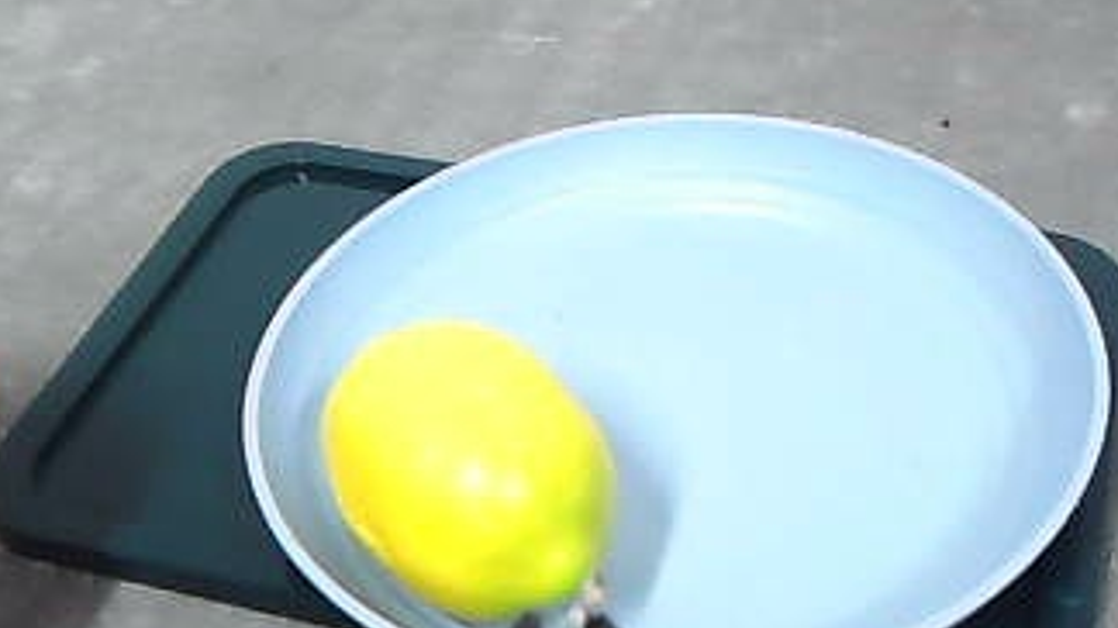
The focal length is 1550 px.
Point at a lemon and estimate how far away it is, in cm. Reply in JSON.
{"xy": [471, 464], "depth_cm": 30.6}
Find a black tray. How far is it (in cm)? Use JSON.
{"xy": [115, 477], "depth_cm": 39.2}
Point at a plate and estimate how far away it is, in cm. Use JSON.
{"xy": [836, 360], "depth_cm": 38.6}
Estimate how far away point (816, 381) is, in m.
0.382
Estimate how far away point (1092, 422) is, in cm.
33.4
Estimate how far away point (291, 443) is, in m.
0.359
